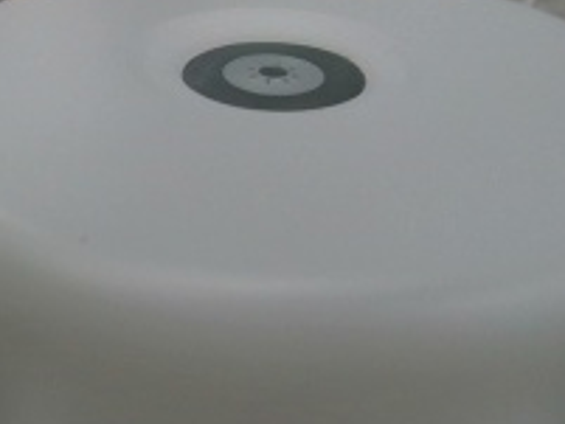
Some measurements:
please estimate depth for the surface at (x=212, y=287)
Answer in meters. Estimated at 0.042 meters.
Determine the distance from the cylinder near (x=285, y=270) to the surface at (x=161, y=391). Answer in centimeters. Straight line: 1.3 centimeters.
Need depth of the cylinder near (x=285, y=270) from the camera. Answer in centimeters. About 4.3 centimeters from the camera.
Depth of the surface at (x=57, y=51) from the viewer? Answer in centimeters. It's 6.5 centimeters away.
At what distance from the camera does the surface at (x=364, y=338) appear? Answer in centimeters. I'd say 4.2 centimeters.
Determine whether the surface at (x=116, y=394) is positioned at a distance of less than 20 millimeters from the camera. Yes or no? No
